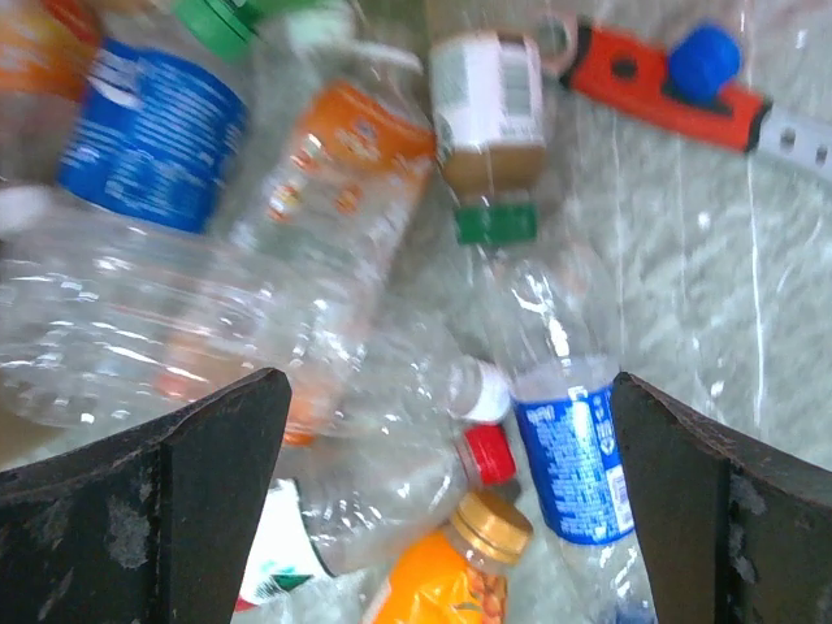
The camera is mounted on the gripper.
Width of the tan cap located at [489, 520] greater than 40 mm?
no
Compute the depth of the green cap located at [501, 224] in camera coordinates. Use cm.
Its depth is about 26.1 cm.
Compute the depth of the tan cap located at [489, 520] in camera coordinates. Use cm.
About 27.1 cm from the camera.
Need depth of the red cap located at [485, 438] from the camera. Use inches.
It's 11.3 in away.
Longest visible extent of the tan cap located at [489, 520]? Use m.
It comes to about 0.038 m.
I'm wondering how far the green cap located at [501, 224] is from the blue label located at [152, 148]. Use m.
Somewhere around 0.151 m.
